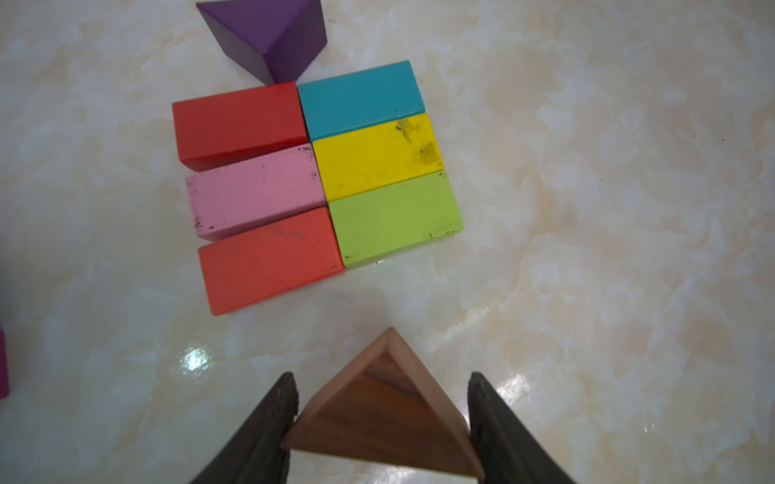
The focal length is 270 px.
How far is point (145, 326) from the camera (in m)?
0.13
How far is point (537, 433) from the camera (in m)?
0.13
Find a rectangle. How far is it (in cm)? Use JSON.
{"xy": [394, 217], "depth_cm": 12.8}
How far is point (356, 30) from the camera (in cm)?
16.1
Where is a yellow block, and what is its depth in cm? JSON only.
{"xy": [367, 158], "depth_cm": 13.2}
